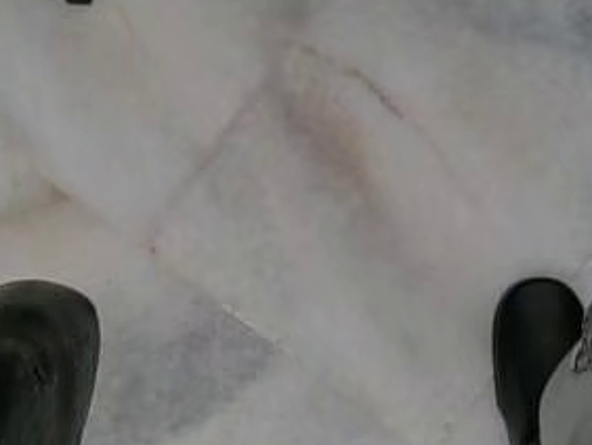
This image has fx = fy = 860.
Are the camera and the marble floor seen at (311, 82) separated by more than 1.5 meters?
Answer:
no
